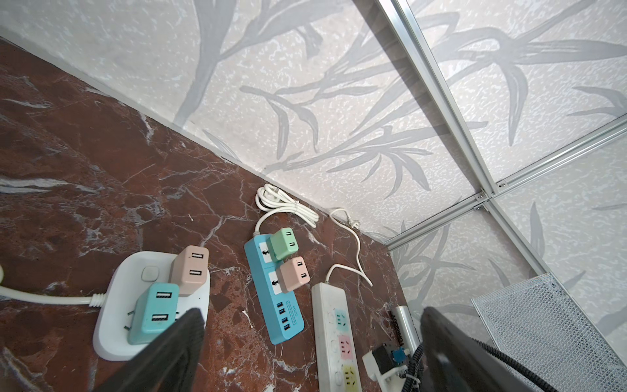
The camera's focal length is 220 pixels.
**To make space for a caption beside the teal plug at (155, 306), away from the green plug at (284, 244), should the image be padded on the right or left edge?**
left

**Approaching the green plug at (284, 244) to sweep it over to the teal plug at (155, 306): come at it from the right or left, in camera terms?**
right

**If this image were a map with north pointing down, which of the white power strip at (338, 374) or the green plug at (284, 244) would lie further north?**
the white power strip

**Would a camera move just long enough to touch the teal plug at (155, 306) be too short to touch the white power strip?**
yes

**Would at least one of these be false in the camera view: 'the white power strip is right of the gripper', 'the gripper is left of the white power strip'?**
no

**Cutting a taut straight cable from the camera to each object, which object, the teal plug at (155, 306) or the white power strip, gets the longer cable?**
the white power strip

